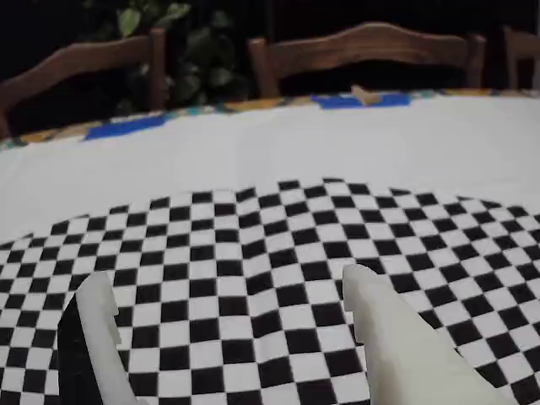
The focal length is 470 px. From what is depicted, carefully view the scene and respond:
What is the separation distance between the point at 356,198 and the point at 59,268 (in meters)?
0.265

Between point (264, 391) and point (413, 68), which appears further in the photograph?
point (413, 68)

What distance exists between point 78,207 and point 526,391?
0.413 m

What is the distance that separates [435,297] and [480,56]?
51.0 cm

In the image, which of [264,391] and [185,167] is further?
[185,167]

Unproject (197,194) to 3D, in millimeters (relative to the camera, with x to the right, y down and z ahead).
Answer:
(-99, -4, 422)

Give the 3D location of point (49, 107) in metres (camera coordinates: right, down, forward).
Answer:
(-0.522, -0.188, 0.797)

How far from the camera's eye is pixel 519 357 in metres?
0.243

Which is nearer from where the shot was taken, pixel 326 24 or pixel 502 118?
pixel 502 118

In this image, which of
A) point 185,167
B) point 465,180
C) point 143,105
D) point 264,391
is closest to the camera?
point 264,391

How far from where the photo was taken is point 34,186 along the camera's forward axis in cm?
44.7

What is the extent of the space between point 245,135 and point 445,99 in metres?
0.295

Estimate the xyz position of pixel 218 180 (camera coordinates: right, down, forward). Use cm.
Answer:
(-8.2, -1.8, 44.3)

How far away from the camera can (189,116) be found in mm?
589

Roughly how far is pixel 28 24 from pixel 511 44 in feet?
3.698

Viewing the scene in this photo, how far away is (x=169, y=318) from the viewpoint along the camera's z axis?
0.287m

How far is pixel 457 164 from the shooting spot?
0.463 meters

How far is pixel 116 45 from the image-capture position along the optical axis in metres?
0.752

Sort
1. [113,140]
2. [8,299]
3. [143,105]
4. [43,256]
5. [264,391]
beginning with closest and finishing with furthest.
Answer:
[264,391] → [8,299] → [43,256] → [113,140] → [143,105]

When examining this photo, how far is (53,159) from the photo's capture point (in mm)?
504

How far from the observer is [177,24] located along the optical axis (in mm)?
925

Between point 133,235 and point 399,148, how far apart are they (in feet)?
0.954

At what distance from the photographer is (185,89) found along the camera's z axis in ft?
3.310
